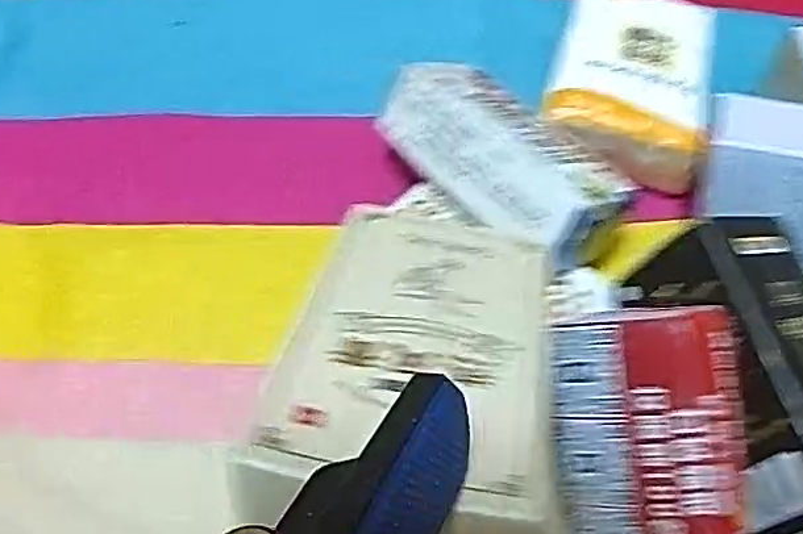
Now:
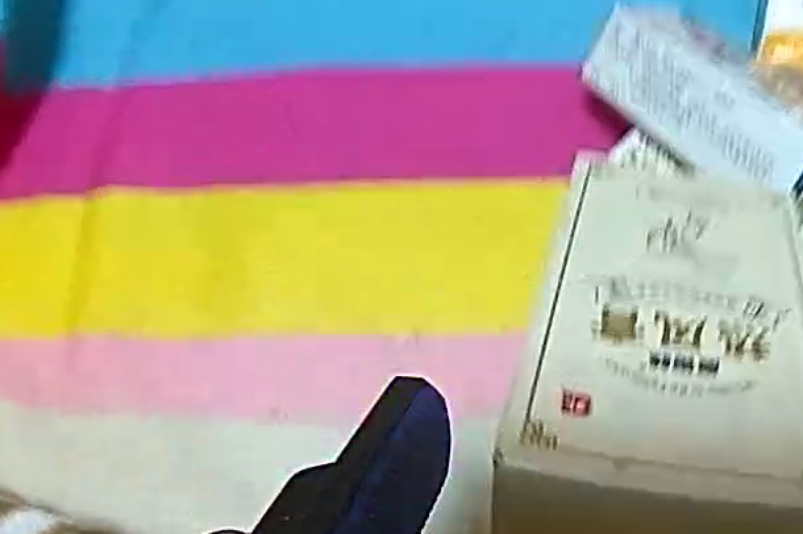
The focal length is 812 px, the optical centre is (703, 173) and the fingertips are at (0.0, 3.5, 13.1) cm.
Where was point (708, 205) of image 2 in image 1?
[463, 252]
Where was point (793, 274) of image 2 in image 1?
[533, 316]
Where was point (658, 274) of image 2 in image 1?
[402, 311]
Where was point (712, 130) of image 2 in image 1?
[487, 182]
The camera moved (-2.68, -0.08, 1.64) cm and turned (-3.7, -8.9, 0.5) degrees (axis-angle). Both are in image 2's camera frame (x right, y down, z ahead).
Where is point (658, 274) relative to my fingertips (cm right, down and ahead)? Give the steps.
Match in image 1: (402, 311)
Lens distortion: too large to triangulate
Estimated depth ≈ 14.0 cm
Right of the camera = (x − centre x) × depth / focal length = (658 − 703) × 14.0 / 812 = -0.8 cm
Down from the camera = (y − centre y) × depth / focal length = (274 − 173) × 14.0 / 812 = 1.7 cm
Offset = (right, down, depth) − fingertips = (-0.8, 1.7, 14.0) − (0.0, 3.5, 13.1) = (-0.8, -1.8, 0.9) cm
Between the fingers? maybe
